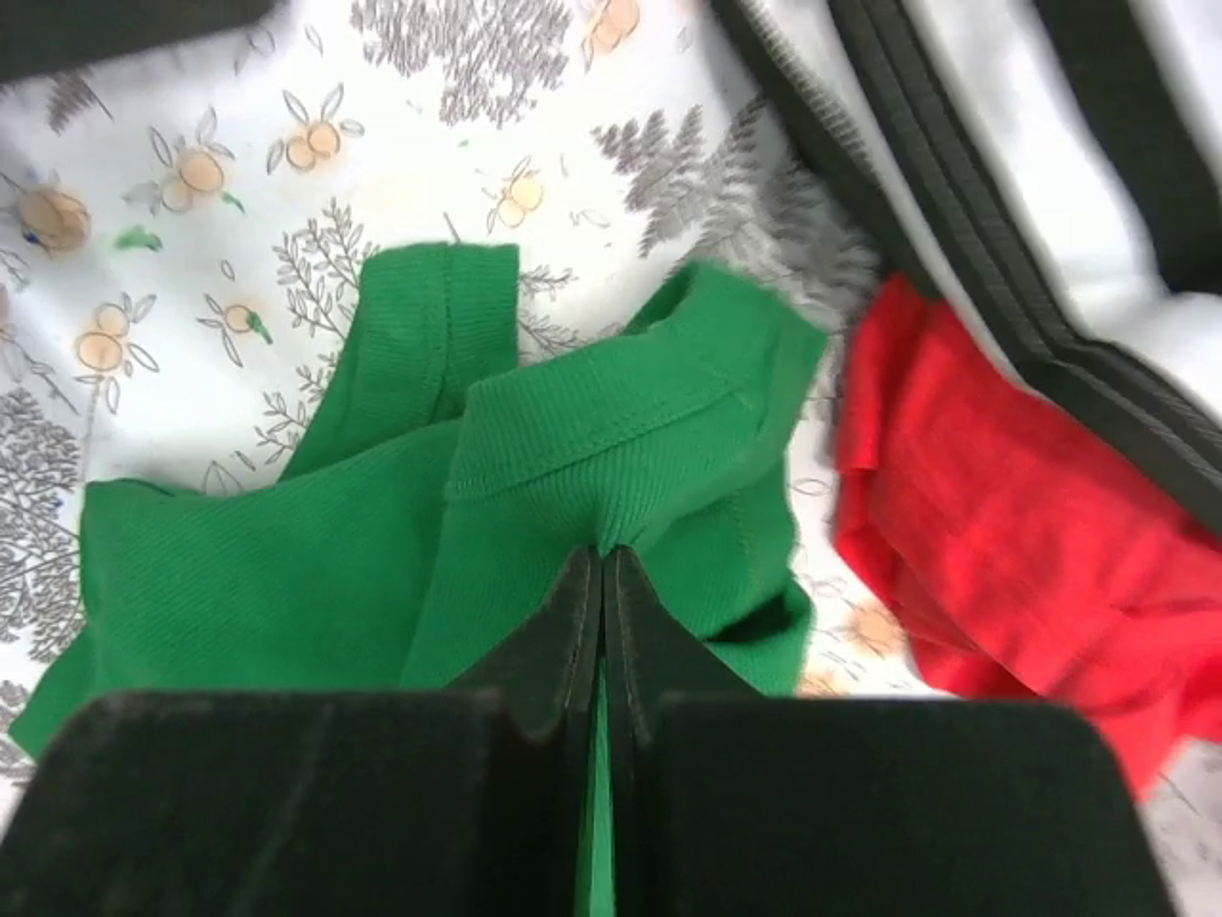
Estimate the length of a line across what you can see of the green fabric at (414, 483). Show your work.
True size ~ 18.2 cm
Endpoints: (83, 512), (782, 453)
Size in the image = sqrt((782 - 83)**2 + (512 - 453)**2) = 701 px
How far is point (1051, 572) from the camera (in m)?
0.193
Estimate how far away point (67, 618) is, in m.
0.228
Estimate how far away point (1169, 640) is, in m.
0.197
